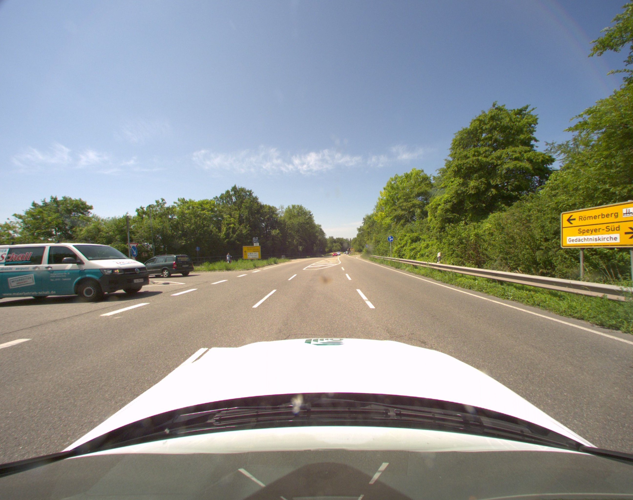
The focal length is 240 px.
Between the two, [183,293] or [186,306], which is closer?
[186,306]

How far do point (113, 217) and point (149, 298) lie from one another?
36.6 meters

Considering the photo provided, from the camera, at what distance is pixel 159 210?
33.4 m

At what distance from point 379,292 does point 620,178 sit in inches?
318

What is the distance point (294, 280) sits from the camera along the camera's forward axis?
1180 centimetres

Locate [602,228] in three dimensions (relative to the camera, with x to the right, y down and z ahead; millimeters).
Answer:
(6873, -475, 5785)

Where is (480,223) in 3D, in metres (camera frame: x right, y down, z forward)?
(9.32, -1.41, 13.80)

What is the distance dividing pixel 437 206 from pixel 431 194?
12.1 m

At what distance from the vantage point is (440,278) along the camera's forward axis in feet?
35.7

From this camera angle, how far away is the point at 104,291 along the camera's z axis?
24.5 feet

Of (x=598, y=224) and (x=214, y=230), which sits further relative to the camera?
(x=214, y=230)

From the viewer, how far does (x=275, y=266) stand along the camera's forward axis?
23133 millimetres

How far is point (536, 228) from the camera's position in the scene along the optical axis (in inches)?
372

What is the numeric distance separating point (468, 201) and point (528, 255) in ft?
24.4

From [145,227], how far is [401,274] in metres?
31.1

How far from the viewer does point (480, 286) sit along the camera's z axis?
8.16 m

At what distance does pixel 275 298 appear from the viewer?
24.6ft

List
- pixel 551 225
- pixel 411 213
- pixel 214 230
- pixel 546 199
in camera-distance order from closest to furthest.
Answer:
pixel 551 225 < pixel 546 199 < pixel 411 213 < pixel 214 230

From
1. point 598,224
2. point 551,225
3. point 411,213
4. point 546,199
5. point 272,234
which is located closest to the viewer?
point 598,224

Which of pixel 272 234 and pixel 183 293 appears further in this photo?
pixel 272 234

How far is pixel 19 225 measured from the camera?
27.9 metres

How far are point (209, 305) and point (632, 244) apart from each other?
1160cm

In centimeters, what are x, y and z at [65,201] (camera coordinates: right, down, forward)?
(-3485, -631, 3230)
